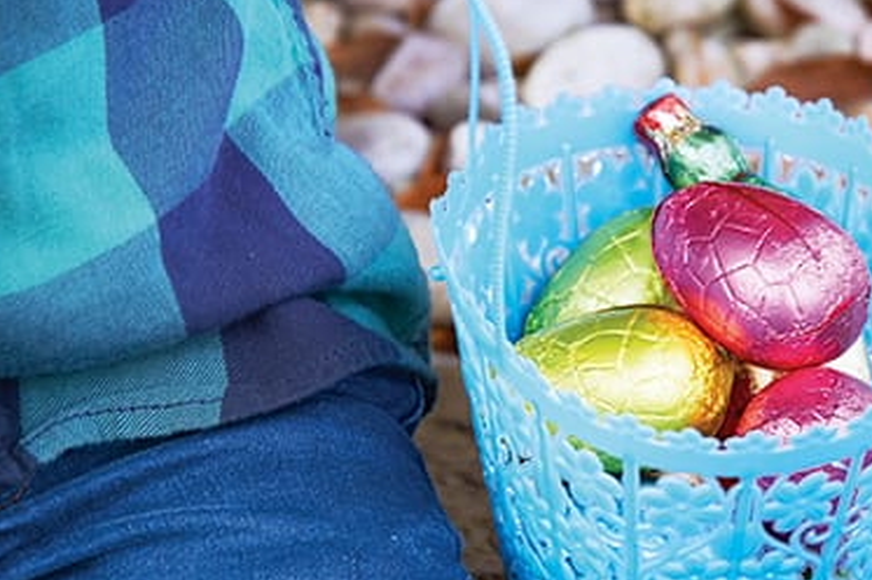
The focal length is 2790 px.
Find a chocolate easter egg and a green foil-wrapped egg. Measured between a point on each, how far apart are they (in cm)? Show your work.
Chocolate easter egg: pixel (763, 272), depth ≈ 62.6 cm
Green foil-wrapped egg: pixel (637, 366), depth ≈ 62.5 cm
Difference across the image ≈ 3.5 cm
Depth difference = 62.6 - 62.5 = 0.1 cm
Total distance = √(difference across the image² + depth difference²) = √(3.5² + 0.1²) = 3.5 cm
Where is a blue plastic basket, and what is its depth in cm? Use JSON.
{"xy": [690, 515], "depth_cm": 60.5}
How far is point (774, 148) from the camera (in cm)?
71.3
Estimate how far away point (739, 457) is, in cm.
59.4
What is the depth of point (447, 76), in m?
0.977
